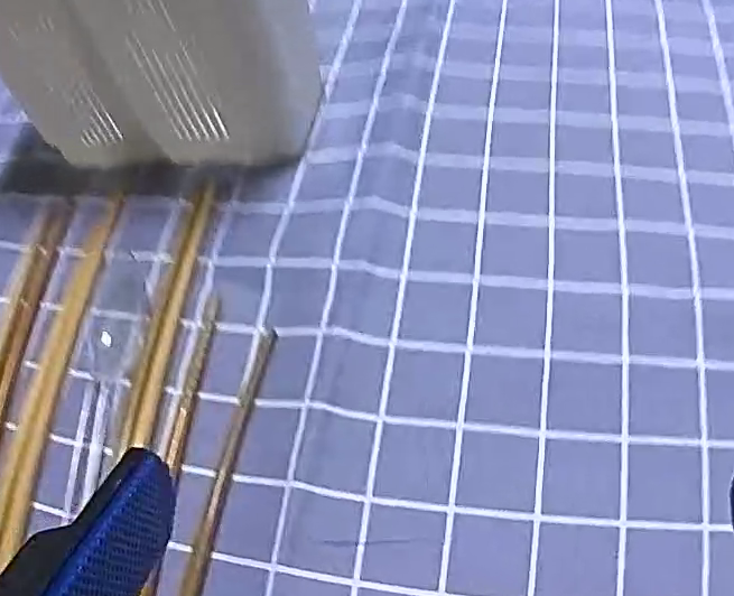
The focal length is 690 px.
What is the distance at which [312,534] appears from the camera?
0.207 m

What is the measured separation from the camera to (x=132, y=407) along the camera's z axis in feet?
0.795

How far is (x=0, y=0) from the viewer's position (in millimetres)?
222

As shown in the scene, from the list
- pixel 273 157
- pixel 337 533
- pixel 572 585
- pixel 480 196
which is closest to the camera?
pixel 572 585

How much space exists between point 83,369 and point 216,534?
0.091 metres

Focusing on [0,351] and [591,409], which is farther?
[0,351]

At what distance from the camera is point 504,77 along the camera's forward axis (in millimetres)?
291

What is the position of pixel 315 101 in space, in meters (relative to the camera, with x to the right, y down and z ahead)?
(-0.024, -0.086, 0.296)

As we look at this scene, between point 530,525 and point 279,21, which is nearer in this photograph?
point 530,525

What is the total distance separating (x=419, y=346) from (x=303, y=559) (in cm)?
8.1

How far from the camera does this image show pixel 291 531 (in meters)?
0.209

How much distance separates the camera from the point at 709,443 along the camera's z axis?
0.639 ft

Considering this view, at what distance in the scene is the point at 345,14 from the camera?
0.335 m

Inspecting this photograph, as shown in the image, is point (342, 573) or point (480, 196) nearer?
point (342, 573)

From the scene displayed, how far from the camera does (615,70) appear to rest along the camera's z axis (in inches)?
11.10

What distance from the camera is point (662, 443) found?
0.199 m

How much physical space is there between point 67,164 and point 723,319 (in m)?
0.303

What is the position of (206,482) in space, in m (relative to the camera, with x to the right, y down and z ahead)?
(-0.055, 0.062, 0.223)

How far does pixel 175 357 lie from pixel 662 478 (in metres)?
0.175

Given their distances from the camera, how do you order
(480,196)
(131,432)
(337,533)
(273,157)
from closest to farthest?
(337,533)
(131,432)
(480,196)
(273,157)

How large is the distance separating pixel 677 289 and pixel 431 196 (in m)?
0.099

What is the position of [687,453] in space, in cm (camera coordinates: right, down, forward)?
(9.9, 5.0, 19.5)

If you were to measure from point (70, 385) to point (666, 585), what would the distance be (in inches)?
8.80
